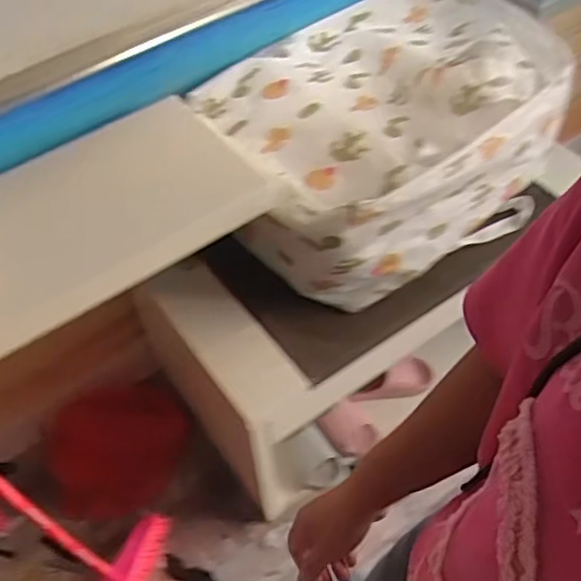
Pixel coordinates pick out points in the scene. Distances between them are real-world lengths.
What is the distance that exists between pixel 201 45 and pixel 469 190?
1.753 feet

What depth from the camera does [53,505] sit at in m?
1.55

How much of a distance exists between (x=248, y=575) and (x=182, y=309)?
61.5 centimetres

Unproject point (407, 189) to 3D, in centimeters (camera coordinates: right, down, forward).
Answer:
(18.1, -15.6, 103.3)

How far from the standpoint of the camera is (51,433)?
156.7 cm

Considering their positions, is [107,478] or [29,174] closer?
[29,174]

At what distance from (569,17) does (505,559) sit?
5.074 feet

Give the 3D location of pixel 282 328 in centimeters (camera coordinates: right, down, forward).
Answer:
(-1.4, 6.7, 116.1)

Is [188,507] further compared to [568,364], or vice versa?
[188,507]

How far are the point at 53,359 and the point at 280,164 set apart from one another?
76.5cm

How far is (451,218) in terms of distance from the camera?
3.750ft

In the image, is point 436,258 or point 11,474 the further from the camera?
point 11,474

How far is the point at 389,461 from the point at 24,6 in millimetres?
783

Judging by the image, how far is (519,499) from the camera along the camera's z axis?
0.935 ft

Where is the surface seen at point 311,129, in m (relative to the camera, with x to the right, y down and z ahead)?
(0.035, -0.272, 1.128)

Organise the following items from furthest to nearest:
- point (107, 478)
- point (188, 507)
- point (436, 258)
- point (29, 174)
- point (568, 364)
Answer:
point (107, 478) → point (188, 507) → point (436, 258) → point (29, 174) → point (568, 364)

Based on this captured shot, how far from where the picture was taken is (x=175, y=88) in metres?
1.20

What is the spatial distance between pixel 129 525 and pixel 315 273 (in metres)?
0.78

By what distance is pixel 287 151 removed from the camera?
1.11 meters

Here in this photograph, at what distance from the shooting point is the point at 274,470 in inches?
56.72

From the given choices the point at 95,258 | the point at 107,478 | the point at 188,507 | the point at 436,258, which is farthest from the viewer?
the point at 107,478

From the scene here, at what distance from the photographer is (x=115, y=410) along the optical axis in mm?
1634

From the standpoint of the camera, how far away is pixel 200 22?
1.15 meters
